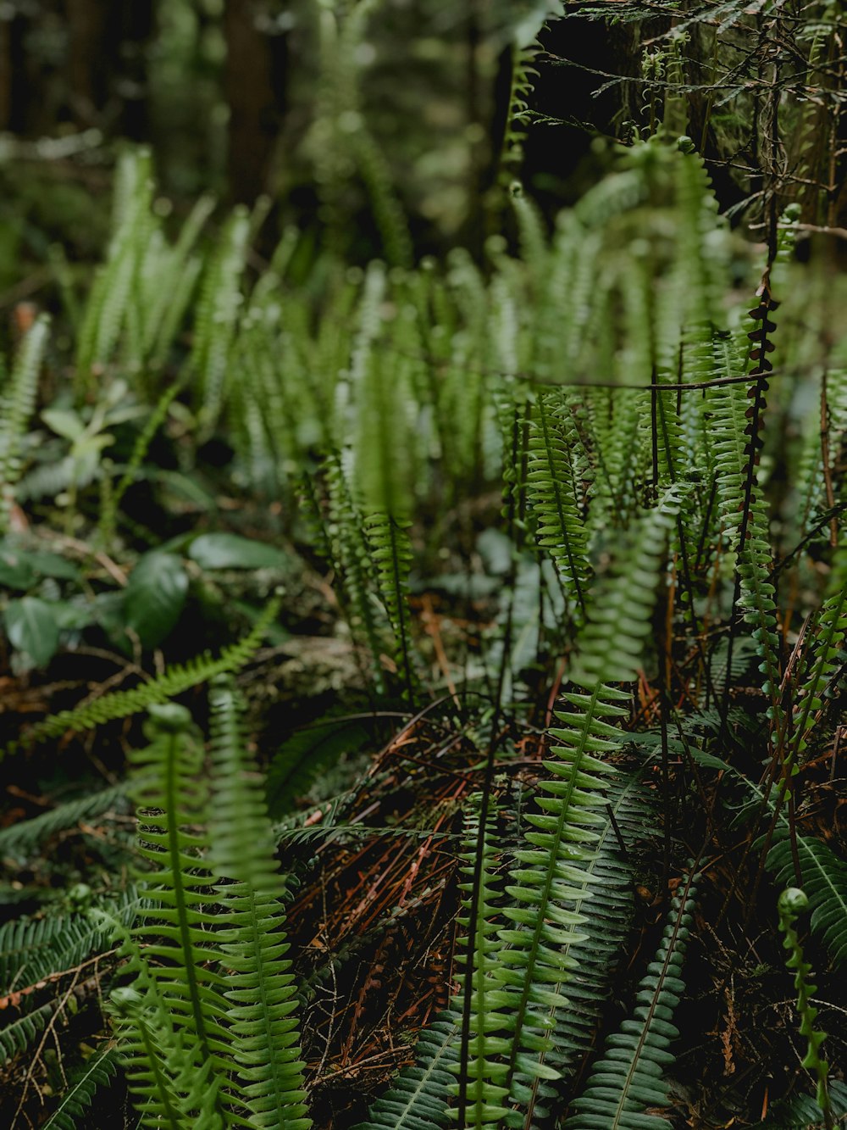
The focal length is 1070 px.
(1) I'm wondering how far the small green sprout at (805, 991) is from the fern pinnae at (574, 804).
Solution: 15.8 centimeters
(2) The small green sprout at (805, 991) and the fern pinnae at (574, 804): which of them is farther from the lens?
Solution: The fern pinnae
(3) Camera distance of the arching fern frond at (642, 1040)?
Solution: 61.5 centimeters
